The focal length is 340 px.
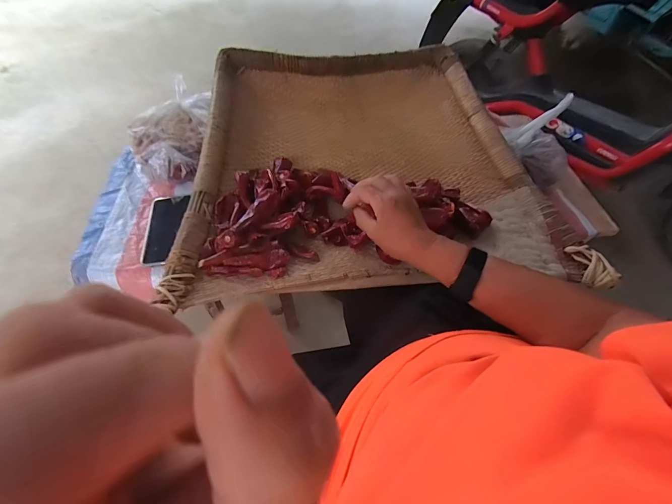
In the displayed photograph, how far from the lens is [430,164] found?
2.455ft

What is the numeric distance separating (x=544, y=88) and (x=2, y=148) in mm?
2366

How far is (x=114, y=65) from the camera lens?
6.526ft

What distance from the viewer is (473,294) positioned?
397 mm

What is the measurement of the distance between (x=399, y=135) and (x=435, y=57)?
206mm

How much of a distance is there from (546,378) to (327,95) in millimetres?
786

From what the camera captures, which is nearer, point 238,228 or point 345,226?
point 238,228

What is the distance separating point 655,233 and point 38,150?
253.4 cm

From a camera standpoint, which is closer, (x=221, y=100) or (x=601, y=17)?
(x=221, y=100)

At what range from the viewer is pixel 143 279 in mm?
576

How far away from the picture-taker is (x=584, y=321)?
1.063ft

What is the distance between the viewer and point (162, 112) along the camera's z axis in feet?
2.350

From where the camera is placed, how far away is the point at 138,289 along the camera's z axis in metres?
0.570

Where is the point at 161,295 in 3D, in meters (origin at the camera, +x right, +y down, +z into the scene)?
(-0.222, 0.055, 0.426)

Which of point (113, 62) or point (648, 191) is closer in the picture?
point (648, 191)

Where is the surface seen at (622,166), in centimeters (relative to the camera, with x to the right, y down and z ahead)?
(95.0, -28.3, 111.2)

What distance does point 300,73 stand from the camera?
79.4cm

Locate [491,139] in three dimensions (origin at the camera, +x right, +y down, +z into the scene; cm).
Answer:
(31.8, -23.0, 68.6)

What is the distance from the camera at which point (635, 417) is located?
16.7cm

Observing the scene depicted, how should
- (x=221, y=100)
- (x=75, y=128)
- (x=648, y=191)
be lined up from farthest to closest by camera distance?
(x=75, y=128), (x=648, y=191), (x=221, y=100)

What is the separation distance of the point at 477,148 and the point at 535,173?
0.125m

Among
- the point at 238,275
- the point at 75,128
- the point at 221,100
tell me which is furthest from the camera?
the point at 75,128

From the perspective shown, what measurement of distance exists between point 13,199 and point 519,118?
5.906 ft
